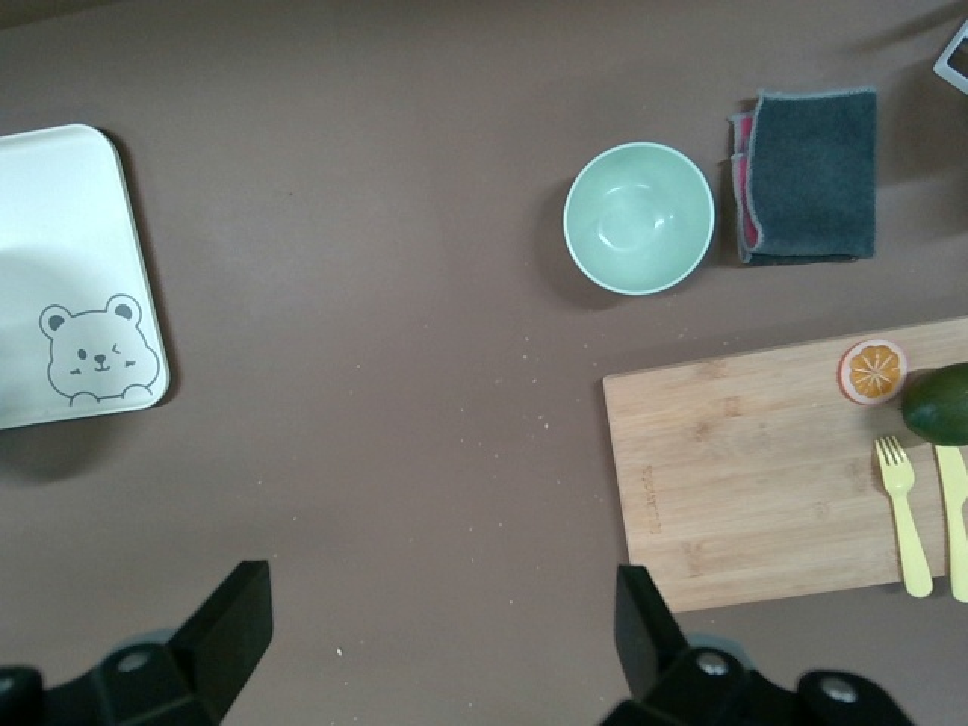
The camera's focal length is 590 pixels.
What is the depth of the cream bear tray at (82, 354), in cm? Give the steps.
Real size ≈ 27.2 cm
Edges: (46, 128), (86, 416)
Size in the image = √((86 − 46)² + (416 − 128)²) = 291 px
Depth = focal length × real size ÷ size in the image = 590 × 27.2 ÷ 291 = 55.1 cm
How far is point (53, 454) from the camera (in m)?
0.587
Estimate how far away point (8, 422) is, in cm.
58.2
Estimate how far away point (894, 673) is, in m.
0.566
